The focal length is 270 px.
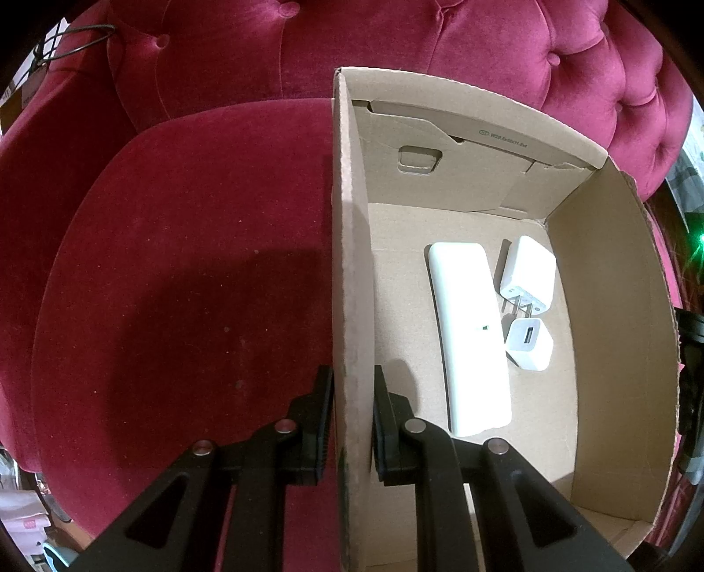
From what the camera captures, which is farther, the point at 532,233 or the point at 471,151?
the point at 532,233

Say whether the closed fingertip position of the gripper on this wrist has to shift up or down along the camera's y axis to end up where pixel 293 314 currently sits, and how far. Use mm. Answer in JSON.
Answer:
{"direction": "up", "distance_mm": 27}

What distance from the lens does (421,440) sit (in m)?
0.071

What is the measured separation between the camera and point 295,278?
18.6 cm

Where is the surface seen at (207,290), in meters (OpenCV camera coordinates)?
(-0.103, -0.009, 0.181)

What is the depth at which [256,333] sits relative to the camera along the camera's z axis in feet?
0.565

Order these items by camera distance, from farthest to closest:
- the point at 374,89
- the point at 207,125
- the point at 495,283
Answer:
the point at 207,125 > the point at 495,283 > the point at 374,89

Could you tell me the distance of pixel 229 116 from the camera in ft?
0.859

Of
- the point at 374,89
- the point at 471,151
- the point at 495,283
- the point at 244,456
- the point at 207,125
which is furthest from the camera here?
the point at 207,125

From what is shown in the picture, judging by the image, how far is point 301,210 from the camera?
0.677 ft

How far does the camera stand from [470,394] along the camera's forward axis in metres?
0.151

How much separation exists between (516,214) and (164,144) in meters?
0.413

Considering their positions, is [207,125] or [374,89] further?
[207,125]

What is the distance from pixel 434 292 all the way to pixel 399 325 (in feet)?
0.111

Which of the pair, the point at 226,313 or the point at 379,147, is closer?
the point at 379,147

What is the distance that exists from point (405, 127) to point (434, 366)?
15.3 cm

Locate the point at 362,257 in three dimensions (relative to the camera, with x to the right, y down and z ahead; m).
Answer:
(0.004, -0.014, 0.081)

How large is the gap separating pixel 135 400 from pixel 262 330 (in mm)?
121

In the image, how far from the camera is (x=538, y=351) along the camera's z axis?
14.7 centimetres

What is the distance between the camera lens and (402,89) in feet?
0.359

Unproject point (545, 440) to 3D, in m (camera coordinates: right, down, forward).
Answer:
(0.159, 0.110, 0.154)

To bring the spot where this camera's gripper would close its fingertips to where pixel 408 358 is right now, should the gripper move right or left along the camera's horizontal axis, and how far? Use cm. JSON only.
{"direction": "right", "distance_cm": 4.0}

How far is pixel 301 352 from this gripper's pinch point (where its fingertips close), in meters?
0.049

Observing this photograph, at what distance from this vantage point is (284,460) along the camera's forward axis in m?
0.066

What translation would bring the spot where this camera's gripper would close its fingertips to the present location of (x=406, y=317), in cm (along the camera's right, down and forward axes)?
(4.0, -2.5, 4.9)

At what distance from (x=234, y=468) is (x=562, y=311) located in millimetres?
262

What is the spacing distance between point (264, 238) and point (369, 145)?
0.338ft
